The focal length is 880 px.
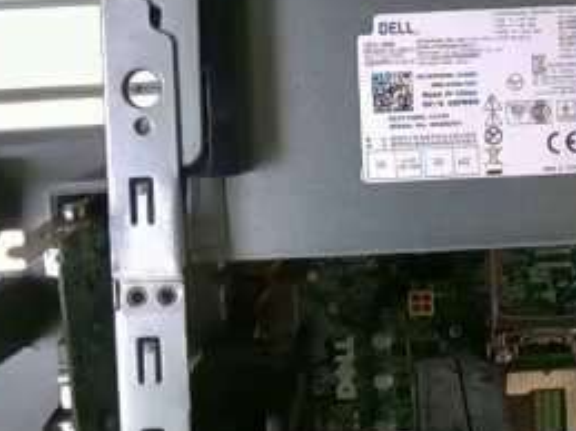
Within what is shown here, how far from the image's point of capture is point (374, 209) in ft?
0.73

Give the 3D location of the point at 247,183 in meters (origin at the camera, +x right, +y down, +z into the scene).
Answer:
(-0.010, -0.008, 0.226)

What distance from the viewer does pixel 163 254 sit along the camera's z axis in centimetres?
21.5

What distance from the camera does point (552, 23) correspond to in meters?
0.21

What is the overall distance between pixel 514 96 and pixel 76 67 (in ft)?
0.75

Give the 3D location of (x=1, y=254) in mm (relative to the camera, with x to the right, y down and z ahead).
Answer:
(-120, 15, 392)

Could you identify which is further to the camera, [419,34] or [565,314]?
[565,314]

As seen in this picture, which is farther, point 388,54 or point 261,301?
point 261,301

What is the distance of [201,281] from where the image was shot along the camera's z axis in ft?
0.77

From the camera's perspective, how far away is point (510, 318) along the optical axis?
14.09 inches

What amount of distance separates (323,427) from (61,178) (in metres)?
0.15

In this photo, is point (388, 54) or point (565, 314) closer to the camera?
point (388, 54)

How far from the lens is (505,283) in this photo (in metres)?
0.36

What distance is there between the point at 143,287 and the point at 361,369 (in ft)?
0.58

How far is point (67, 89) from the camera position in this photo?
38.8 centimetres

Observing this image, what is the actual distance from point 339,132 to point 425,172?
0.95 inches

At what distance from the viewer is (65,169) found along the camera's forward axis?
389mm
